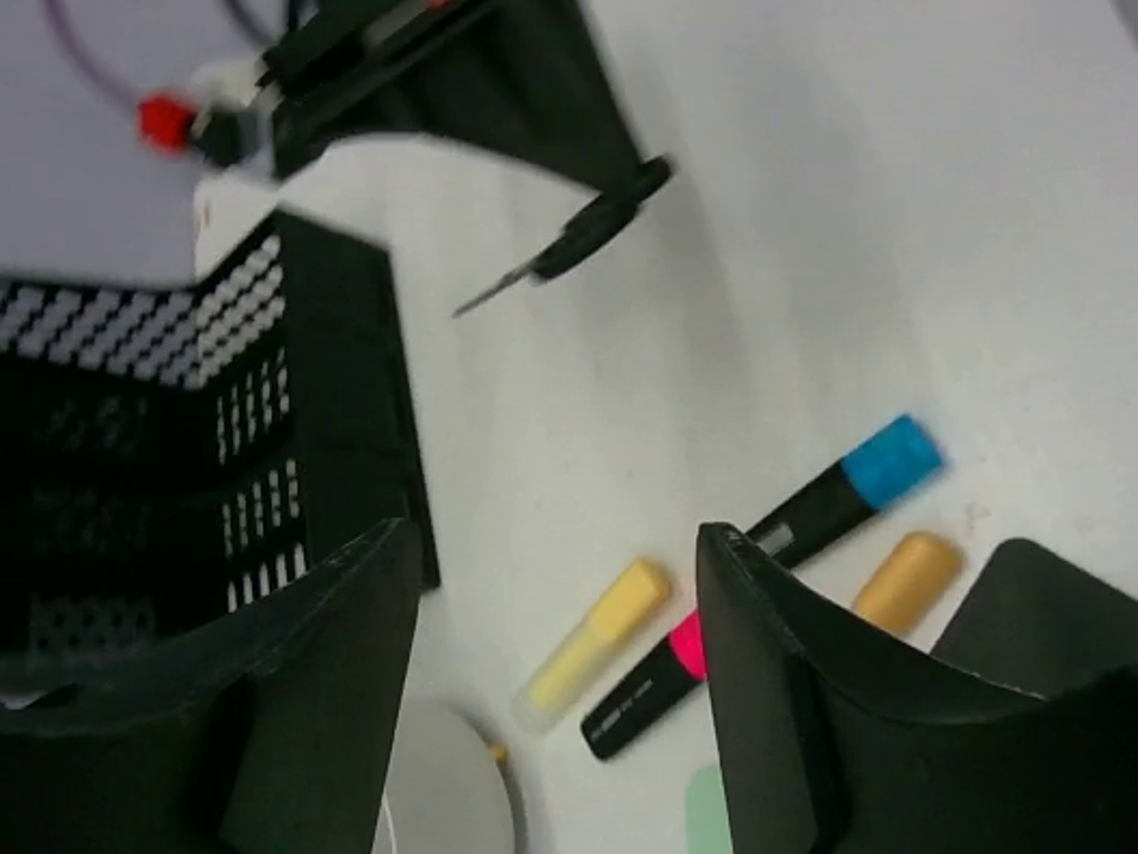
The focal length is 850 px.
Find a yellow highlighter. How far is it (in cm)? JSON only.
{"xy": [591, 641], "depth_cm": 41.4}
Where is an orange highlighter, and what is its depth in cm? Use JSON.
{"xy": [906, 576], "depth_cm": 32.3}
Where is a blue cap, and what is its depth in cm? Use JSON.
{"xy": [893, 462], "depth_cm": 33.6}
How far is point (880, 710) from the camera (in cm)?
6.7
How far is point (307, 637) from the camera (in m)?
0.094
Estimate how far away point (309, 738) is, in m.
0.095
